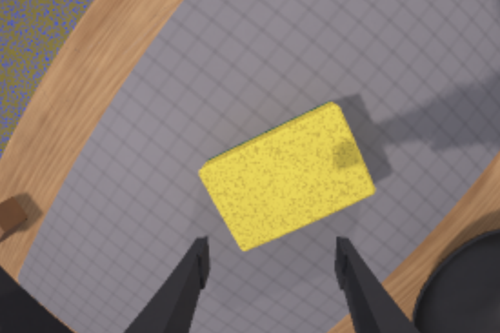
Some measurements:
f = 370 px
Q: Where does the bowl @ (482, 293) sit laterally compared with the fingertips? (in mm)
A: Right by 199 mm.
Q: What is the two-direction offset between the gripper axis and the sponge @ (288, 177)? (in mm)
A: Right by 10 mm, up by 3 mm.
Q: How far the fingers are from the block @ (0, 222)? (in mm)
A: 257 mm.
